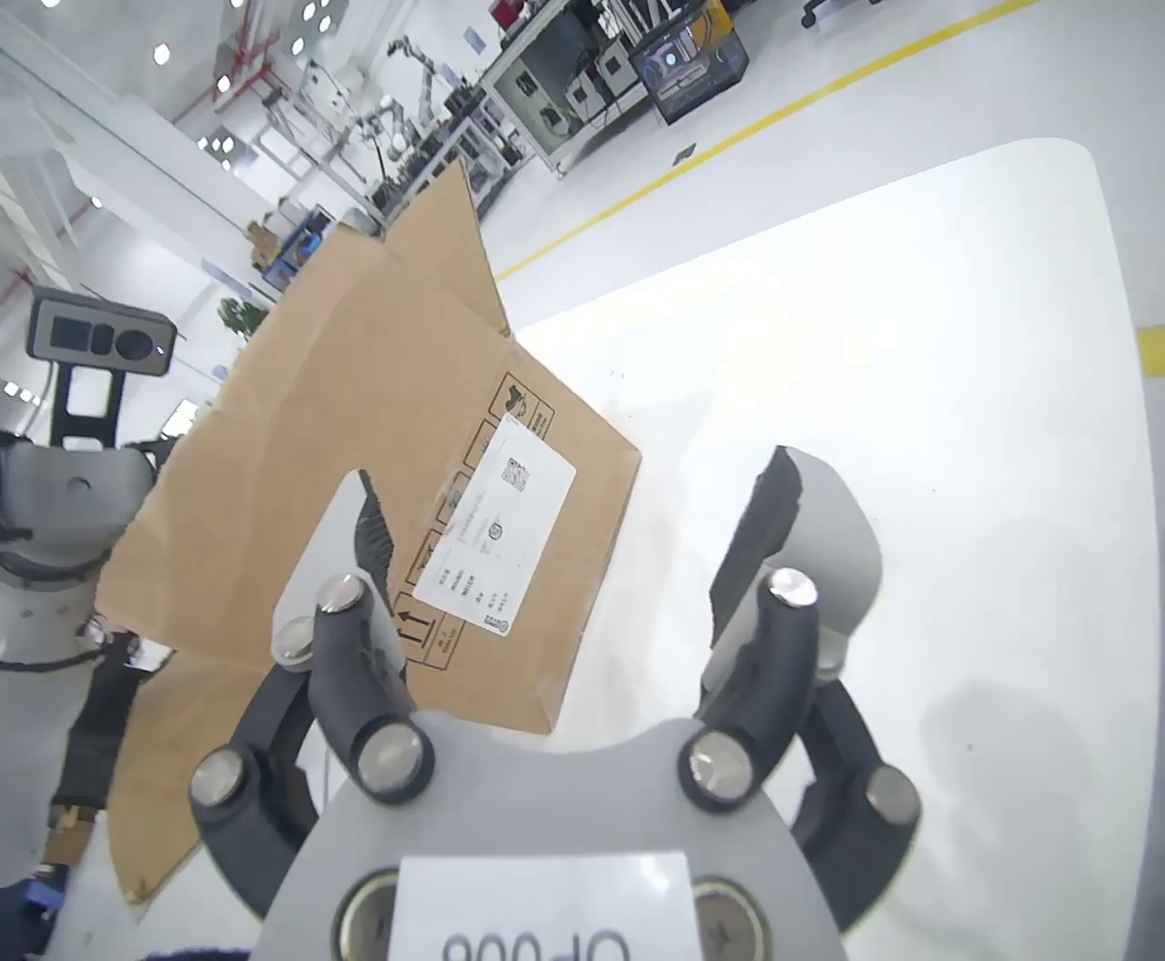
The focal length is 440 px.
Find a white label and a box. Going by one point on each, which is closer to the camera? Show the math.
White label: at (483, 561), depth: about 28.2 cm
Box: at (386, 361), depth: about 24.5 cm
Comparison: 24.5 < 28.2
Closer to the camera: box
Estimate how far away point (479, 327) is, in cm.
28.3
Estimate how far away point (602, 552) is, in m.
0.348
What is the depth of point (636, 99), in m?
2.812
